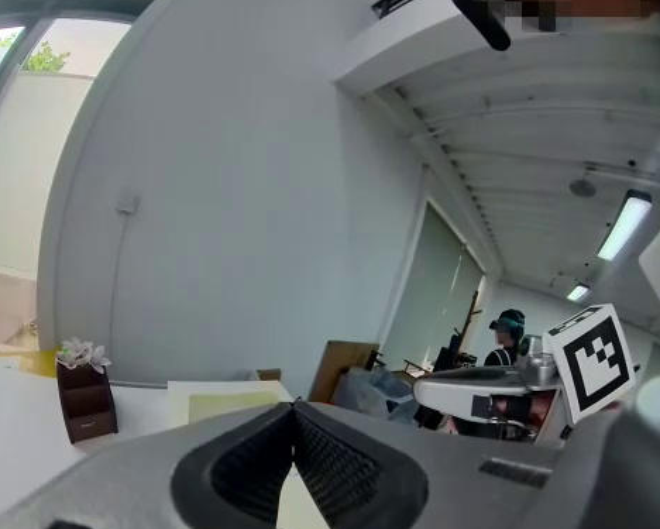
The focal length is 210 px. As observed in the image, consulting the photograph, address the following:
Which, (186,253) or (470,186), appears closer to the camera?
(186,253)

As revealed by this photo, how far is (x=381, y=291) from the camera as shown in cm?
184.4

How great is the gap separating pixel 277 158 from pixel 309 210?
351 millimetres

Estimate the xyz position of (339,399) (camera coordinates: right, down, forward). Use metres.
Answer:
(0.108, 1.094, 1.529)

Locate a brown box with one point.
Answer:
(89, 405)

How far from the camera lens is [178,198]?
819 millimetres

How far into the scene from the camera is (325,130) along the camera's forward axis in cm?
128.6

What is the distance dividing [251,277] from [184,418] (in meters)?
0.84

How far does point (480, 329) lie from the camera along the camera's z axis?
4.29 meters

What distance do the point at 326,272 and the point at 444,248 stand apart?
2.07m

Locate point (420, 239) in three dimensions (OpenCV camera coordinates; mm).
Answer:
(990, -289, 2320)

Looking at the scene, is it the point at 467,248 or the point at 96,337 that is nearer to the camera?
the point at 96,337

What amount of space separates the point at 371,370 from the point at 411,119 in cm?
217.4

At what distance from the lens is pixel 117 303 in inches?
26.16

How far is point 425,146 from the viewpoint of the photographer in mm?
1846

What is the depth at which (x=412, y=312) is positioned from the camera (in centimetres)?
242.3

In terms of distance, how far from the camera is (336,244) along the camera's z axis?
144.9 centimetres

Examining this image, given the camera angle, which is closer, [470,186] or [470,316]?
[470,316]
